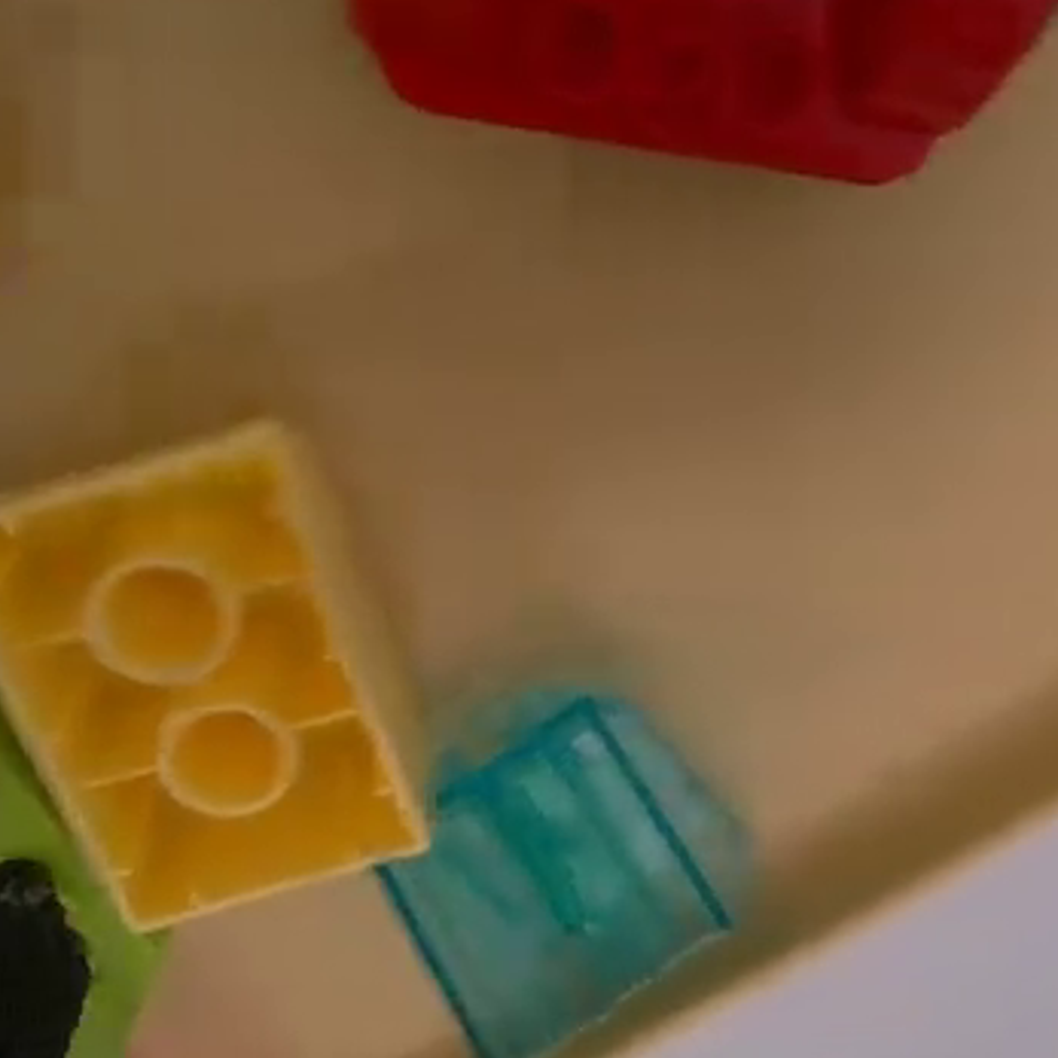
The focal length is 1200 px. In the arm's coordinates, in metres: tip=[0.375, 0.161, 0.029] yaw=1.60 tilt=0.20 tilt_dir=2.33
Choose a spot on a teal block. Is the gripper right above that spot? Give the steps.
Teal block: pixel (565, 879)
Spot straight below the gripper: (589, 700)
Error right in the picture ~ -0.004 m
Error up in the picture ~ -0.019 m
Picture right, in the arm's axes = (cos(yaw), sin(yaw)) = (cos(1.60), sin(1.60)) = (-0.029, 1.000)
Picture up, in the arm's axes = (-sin(yaw), cos(yaw)) = (-1.000, -0.029)
Move = error right * picture right + error up * picture up = -0.004 * (-0.029, 1.000) + (-0.019) * (-1.000, -0.029) = (0.019, -0.003) m
Goal = tip + move = (0.375, 0.161) + (0.019, -0.003) = (0.394, 0.158) m
Distance to move = sqrt(0.019**2 + (-0.003)**2) = 0.019 m
Lined up (within 0.02 m)? 0.019 < 0.02, so yes
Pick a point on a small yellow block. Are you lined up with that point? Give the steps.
Small yellow block: pixel (172, 657)
Spot straight below the gripper: (589, 700)
Error right in the picture ~ -0.041 m
Error up in the picture ~ 0.014 m
Picture right, in the arm's axes = (cos(yaw), sin(yaw)) = (cos(1.60), sin(1.60)) = (-0.029, 1.000)
Picture up, in the arm's axes = (-sin(yaw), cos(yaw)) = (-1.000, -0.029)
Move = error right * picture right + error up * picture up = -0.041 * (-0.029, 1.000) + 0.014 * (-1.000, -0.029) = (-0.013, -0.041) m
Goal = tip + move = (0.375, 0.161) + (-0.013, -0.041) = (0.362, 0.120) m
Distance to move = sqrt((-0.013)**2 + (-0.041)**2) = 0.043 m
Lined up (within 0.02 m)? 0.043 >= 0.02, so no
